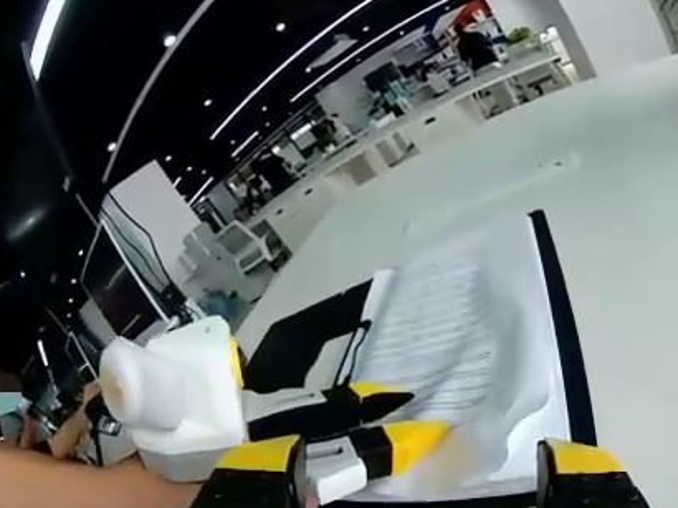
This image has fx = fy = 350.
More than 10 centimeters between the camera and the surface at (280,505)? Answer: no
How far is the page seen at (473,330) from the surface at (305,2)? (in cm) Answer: Estimated: 476.7 centimeters.
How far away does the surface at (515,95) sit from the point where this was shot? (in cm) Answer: It's about 372.4 centimeters away.
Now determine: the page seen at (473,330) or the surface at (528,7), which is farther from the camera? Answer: The surface at (528,7) is farther.
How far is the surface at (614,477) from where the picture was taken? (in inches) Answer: Its depth is about 2.2 inches.
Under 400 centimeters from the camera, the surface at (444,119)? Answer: yes
